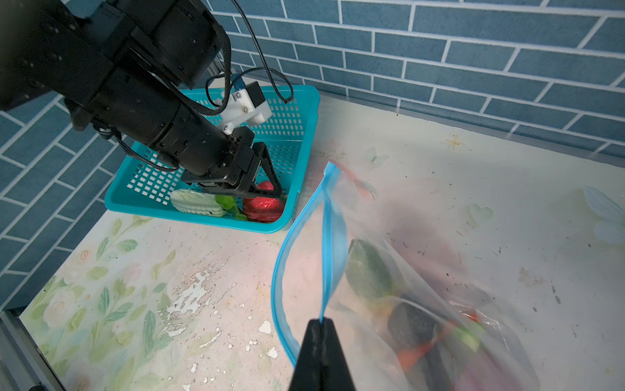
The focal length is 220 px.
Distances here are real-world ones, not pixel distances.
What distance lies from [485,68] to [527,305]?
34.0 centimetres

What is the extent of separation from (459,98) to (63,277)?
0.877 m

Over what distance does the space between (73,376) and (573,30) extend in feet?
2.931

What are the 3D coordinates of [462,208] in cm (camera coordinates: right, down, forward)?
(24.1, 0.6, 36.8)

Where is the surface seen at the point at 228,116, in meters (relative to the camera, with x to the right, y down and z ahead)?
(-0.112, -0.103, 0.275)

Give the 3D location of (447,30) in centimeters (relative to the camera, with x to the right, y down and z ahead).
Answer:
(19.9, -25.2, 34.0)

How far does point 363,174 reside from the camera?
428 mm

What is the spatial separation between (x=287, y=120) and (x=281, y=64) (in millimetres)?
201

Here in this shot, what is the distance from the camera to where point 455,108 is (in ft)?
1.429

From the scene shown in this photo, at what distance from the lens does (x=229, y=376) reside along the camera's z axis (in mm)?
333

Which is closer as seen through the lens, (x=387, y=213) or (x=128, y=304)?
(x=387, y=213)

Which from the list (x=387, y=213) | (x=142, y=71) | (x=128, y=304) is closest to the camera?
(x=142, y=71)

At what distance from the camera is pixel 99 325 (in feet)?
1.336

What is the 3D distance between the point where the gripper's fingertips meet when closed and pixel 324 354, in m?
0.022

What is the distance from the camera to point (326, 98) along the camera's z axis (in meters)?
0.529

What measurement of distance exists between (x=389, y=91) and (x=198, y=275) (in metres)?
0.519

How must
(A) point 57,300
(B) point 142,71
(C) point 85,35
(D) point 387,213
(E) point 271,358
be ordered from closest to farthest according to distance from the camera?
(C) point 85,35 < (B) point 142,71 < (E) point 271,358 < (D) point 387,213 < (A) point 57,300

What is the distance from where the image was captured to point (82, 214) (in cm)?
52.6

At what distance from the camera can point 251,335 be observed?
35.0cm

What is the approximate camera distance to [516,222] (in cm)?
34.3

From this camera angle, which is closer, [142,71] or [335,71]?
[142,71]

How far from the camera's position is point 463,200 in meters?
0.373

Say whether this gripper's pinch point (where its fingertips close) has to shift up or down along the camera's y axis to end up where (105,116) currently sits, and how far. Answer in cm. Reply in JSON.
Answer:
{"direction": "up", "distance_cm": 11.5}

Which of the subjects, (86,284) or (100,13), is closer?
(100,13)

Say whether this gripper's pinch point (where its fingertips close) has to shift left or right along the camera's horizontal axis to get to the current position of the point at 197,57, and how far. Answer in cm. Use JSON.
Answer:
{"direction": "left", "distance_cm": 10.0}

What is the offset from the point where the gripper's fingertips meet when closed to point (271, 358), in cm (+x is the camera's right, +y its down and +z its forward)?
(-6.9, 16.6, 23.8)

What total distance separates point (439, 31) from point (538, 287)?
0.380 metres
